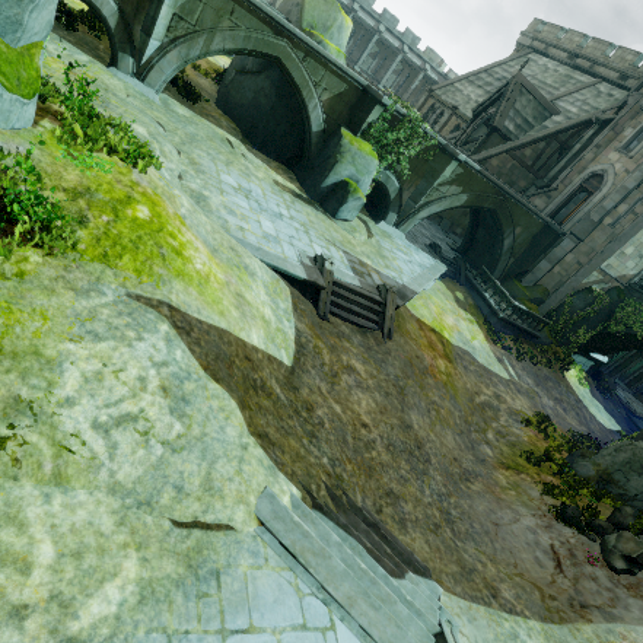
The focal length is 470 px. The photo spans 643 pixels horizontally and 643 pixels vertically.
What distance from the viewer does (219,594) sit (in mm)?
5773

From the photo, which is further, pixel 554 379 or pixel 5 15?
pixel 554 379

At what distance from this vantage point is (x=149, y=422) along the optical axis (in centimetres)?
667

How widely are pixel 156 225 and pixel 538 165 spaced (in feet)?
110

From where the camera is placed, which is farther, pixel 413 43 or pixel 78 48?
pixel 413 43

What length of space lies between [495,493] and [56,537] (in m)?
13.0

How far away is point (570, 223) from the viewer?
30967 mm

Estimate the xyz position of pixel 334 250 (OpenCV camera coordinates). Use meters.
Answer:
(0.44, -2.75, 18.78)

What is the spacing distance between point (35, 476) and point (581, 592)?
42.0 feet

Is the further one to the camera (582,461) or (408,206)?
(408,206)

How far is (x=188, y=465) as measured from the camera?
22.0 feet

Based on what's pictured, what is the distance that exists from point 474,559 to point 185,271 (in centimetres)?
968

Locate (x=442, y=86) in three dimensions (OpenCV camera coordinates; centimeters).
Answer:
(1041, -2047, 4400)

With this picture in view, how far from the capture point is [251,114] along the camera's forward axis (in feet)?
75.2

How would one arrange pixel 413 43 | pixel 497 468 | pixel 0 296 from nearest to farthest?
1. pixel 0 296
2. pixel 497 468
3. pixel 413 43

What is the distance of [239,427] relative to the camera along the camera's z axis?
7.85m

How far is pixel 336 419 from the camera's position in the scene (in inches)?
473

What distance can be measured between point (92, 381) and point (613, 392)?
39.7m

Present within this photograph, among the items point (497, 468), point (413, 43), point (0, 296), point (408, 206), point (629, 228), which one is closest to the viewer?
point (0, 296)

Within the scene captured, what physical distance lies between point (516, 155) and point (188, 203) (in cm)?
2924

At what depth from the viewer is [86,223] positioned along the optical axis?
8.51 meters

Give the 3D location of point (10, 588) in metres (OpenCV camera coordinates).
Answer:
(-3.29, 2.82, 4.47)

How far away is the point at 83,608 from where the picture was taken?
473 cm
